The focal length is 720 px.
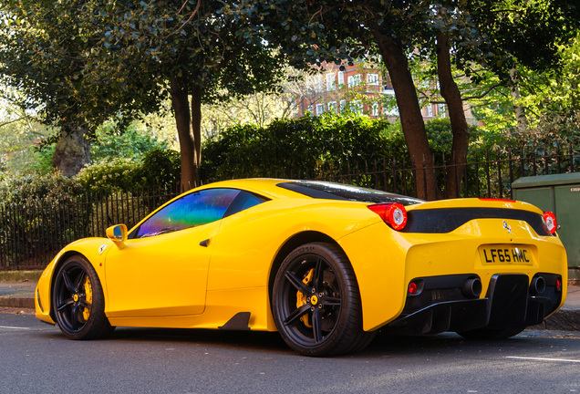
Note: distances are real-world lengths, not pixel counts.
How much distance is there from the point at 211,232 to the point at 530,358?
8.41ft

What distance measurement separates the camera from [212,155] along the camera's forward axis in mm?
16547

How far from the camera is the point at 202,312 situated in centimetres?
569

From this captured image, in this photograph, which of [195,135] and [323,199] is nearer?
[323,199]

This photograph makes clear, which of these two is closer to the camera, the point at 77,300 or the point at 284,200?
the point at 284,200

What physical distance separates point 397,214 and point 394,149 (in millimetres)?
10781

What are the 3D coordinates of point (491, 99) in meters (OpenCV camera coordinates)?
(9.17, -4.41, 32.66)

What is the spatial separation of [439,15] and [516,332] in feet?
18.1

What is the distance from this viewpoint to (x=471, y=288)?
465 cm

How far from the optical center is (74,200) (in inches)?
709

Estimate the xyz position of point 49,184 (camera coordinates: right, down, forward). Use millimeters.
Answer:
(-6162, -316, 18438)

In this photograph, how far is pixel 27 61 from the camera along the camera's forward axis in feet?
47.1

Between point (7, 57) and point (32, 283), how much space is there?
15.7ft

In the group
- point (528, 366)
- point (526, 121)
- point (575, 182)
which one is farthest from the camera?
point (526, 121)

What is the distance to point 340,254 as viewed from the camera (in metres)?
4.82

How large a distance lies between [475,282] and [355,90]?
29748 millimetres

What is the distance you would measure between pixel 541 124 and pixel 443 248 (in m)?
8.36

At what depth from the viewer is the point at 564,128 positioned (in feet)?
36.5

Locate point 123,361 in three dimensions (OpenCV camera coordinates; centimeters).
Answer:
(-121, 120, 524)

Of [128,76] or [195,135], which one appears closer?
[128,76]

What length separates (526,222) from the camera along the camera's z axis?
5137mm

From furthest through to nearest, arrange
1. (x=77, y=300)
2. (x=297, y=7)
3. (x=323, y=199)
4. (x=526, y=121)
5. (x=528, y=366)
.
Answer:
(x=526, y=121)
(x=297, y=7)
(x=77, y=300)
(x=323, y=199)
(x=528, y=366)

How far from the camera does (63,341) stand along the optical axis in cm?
666
